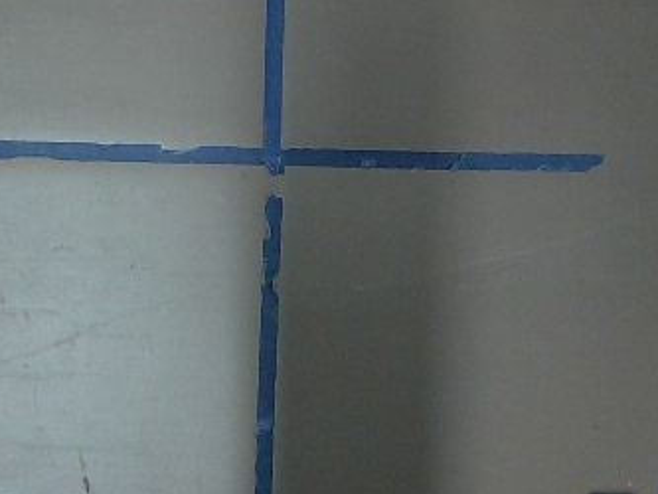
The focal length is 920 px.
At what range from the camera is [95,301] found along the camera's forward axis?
0.511 meters

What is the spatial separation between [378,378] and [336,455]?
0.052 metres

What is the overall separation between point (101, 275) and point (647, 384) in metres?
0.321

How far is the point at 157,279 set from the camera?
51.3 cm

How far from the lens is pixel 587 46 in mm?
521

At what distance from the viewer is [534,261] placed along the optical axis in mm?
539

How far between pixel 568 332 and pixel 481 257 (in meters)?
0.068

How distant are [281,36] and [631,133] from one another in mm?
204

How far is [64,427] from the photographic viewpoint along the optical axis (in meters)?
0.521

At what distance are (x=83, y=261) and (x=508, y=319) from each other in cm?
24.4

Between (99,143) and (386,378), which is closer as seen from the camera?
(99,143)

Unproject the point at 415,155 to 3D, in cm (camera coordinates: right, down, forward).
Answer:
(4.8, -5.2, 51.9)

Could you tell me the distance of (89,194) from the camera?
1.638ft

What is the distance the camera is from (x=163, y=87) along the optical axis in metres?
0.494

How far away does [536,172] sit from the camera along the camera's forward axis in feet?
1.738

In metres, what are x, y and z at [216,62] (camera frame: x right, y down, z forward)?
(-0.062, -0.102, 0.496)

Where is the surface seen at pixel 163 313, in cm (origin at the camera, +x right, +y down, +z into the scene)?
(-9.4, 3.8, 51.7)

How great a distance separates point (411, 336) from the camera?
21.17 inches

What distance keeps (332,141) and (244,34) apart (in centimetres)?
7.7

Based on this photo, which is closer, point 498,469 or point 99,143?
point 99,143
